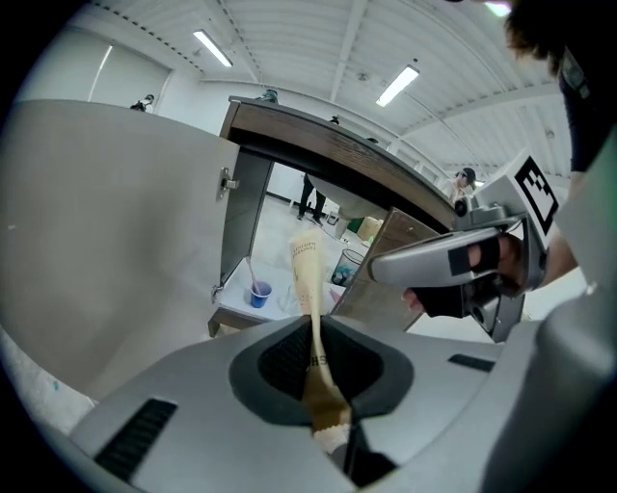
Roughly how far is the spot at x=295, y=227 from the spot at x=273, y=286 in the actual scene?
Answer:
Approx. 59.0 inches
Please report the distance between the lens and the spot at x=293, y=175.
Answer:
Approx. 128.4 inches
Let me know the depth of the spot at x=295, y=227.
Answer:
Approx. 79.2 inches
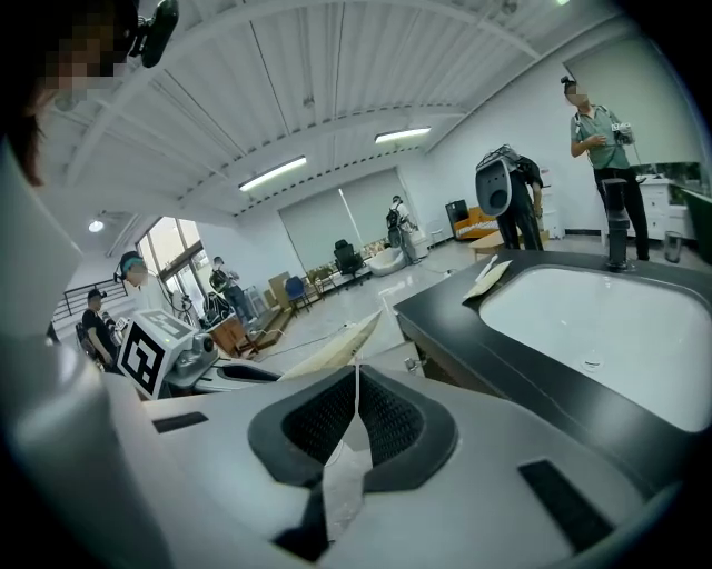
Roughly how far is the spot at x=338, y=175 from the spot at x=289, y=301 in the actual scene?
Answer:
Approx. 133.9 inches
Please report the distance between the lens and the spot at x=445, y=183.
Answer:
Approx. 152.0 inches
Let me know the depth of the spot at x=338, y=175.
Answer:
Approx. 151.7 inches
